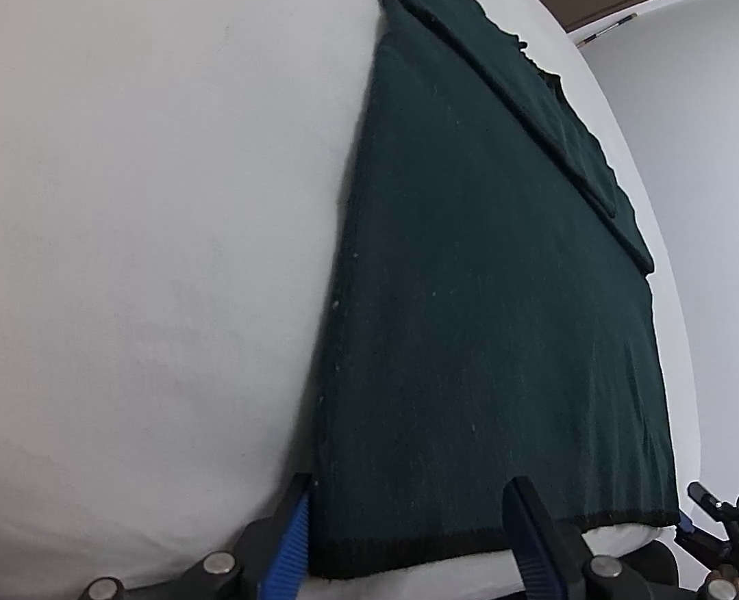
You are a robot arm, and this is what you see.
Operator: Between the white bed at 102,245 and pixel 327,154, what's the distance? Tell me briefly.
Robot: That's roughly 0.095 m.
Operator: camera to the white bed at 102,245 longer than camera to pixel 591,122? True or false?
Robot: false
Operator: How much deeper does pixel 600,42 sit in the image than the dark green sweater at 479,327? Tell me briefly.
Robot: Pixel 600,42 sits 2.131 m further back.
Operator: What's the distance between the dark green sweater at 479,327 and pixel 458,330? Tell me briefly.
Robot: 0.016 m or so.
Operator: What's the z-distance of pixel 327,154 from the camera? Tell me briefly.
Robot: Looks like 0.161 m.
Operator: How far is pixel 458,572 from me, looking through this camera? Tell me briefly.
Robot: The camera is 0.135 m from pixel 458,572.
